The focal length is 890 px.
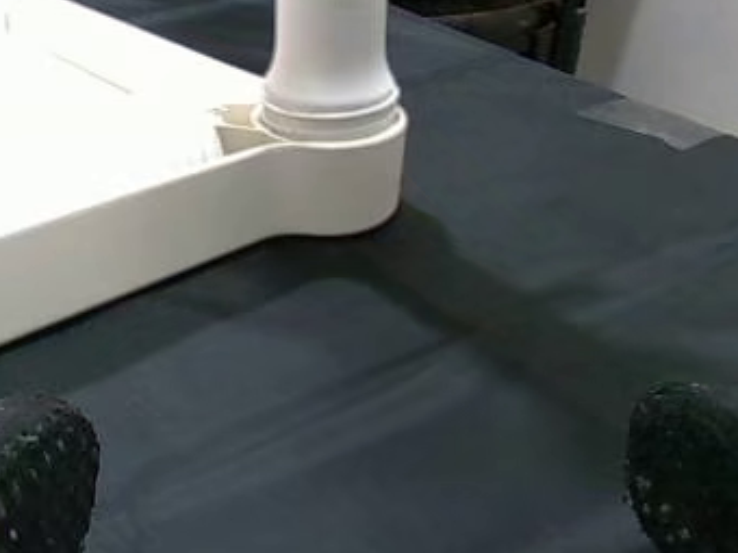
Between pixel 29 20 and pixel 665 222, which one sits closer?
pixel 665 222

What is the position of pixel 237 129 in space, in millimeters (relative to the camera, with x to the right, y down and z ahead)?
(-54, -60, 365)

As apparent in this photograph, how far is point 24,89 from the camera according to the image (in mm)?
475

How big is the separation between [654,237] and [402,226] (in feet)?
0.338

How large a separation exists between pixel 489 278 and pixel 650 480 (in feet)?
0.802

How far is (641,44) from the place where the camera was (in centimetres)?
92.6

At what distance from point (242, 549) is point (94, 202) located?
12.6 cm

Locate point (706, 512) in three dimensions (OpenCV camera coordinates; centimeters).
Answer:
(3.3, 2.3, 8.6)

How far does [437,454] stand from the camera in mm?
254

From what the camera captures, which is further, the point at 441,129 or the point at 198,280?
the point at 441,129

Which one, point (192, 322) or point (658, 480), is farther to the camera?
point (192, 322)

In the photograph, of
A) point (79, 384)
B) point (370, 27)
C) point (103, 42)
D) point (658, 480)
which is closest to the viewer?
point (658, 480)

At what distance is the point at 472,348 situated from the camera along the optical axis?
0.984 ft

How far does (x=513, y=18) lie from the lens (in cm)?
76.0

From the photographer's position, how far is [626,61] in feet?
3.085

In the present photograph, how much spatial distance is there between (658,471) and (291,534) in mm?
147

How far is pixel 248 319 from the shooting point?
12.16 inches

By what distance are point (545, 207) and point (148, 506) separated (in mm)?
233

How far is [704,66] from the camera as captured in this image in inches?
35.06

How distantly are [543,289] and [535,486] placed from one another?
107 mm

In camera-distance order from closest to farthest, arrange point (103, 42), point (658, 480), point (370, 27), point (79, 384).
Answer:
point (658, 480) < point (79, 384) < point (370, 27) < point (103, 42)

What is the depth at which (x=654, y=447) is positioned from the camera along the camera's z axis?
96 mm

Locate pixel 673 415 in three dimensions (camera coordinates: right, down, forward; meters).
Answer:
(0.031, 0.014, 0.092)
